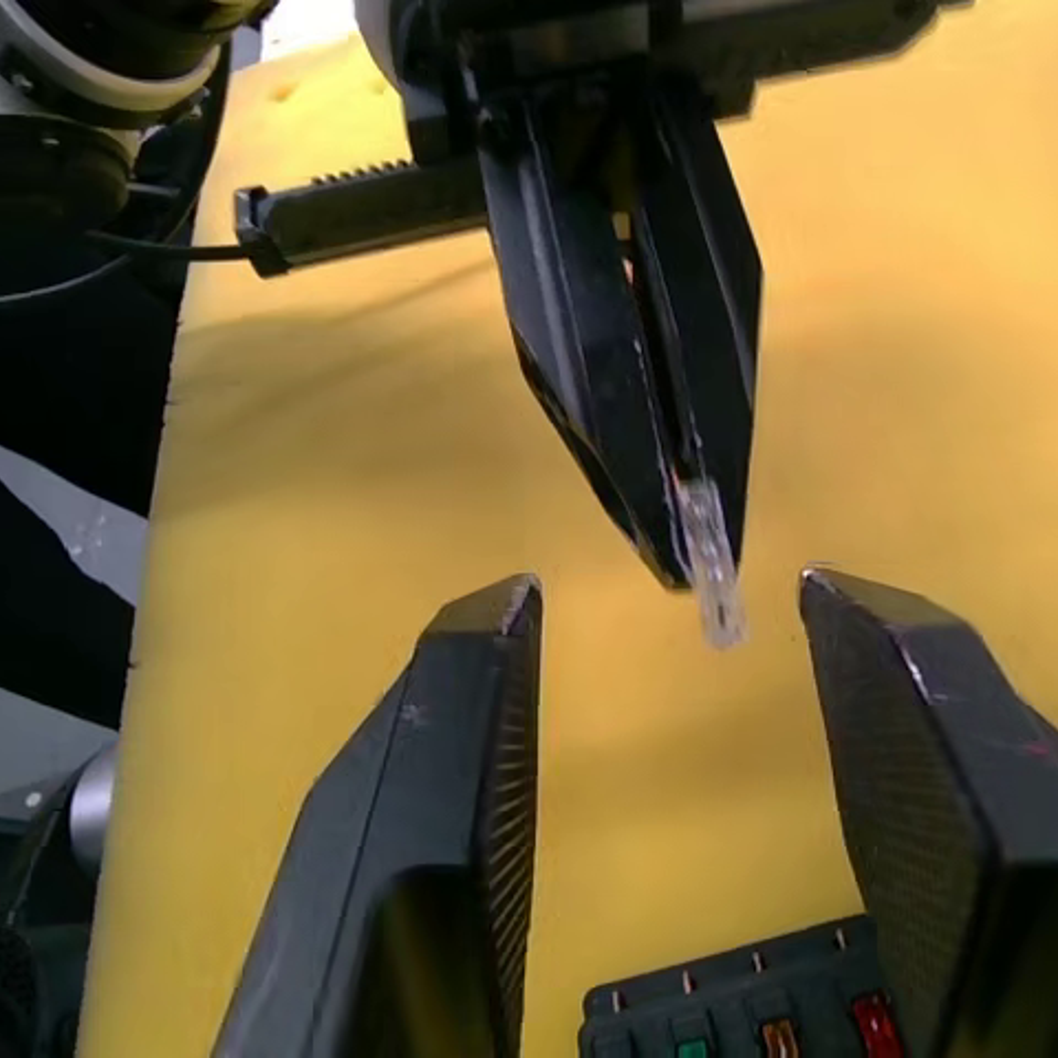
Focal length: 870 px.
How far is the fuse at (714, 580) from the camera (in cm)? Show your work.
Actual size: about 1.9 cm
Edge pixels: (697, 480), (726, 647)
Apparent size = sqrt((726 - 697)^2 + (647 - 480)^2) = 169 px
Distance = focal length * actual size / apparent size = 870 * 1.9 / 169 = 9.8 cm
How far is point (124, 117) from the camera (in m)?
0.248
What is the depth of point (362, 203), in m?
0.140
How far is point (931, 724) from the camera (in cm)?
6.6
